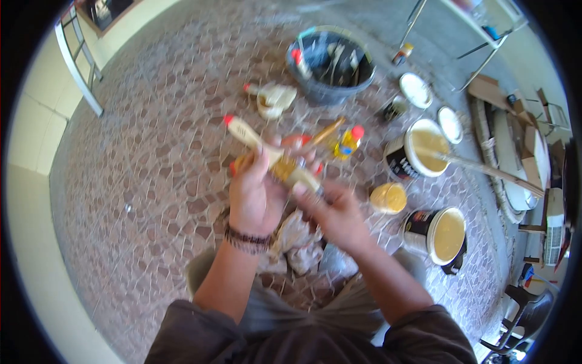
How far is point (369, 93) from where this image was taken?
2.164 ft

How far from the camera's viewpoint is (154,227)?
0.60 metres

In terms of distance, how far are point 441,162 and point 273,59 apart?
0.82 metres

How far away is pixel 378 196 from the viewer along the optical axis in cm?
52.8

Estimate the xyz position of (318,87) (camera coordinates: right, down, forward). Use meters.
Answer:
(0.073, -0.275, 0.475)

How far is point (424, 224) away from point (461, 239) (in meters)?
0.19

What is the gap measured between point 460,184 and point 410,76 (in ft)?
1.86

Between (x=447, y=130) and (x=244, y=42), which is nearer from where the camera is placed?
(x=447, y=130)

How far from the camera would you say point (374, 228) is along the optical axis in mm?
608

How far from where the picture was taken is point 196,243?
1.959ft

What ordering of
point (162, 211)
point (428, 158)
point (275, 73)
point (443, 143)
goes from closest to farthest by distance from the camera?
point (443, 143), point (428, 158), point (162, 211), point (275, 73)

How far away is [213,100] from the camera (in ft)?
2.18

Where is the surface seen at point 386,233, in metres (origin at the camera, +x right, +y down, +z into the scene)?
(0.344, 0.179, 0.603)

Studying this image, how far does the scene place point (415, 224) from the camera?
1.735ft

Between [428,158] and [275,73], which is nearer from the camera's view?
[428,158]

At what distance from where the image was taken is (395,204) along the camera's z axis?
0.55m

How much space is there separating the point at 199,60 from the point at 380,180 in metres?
1.00

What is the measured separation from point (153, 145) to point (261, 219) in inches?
29.10

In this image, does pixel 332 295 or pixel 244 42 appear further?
pixel 244 42

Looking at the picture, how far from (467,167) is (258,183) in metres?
1.00

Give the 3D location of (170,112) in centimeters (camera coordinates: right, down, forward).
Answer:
(-55.5, -32.7, 66.6)

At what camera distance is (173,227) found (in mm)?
600

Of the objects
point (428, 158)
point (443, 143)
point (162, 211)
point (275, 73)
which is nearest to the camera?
point (443, 143)
